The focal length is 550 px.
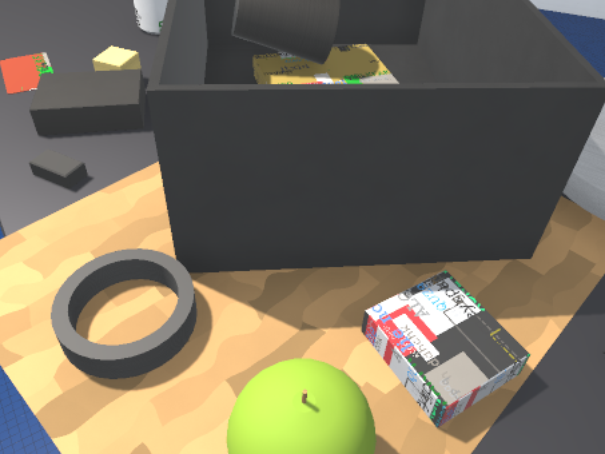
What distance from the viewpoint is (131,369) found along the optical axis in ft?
1.240

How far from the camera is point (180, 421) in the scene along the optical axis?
1.194 ft

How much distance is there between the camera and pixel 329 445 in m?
0.283

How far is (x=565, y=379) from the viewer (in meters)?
0.394

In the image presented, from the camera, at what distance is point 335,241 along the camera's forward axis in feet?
1.437

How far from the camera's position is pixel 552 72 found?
413 millimetres

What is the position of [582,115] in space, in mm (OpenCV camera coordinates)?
(192, -77, 369)

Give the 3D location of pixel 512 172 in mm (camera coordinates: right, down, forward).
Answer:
(155, -40, 402)

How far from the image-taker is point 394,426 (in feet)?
1.200

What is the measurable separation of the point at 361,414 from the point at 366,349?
10.7 centimetres

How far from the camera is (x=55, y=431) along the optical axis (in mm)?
357

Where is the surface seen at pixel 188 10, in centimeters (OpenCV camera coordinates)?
(-10.6, -20.4, 50.9)

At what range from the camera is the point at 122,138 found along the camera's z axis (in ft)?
1.889

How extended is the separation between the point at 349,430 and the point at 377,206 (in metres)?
0.177
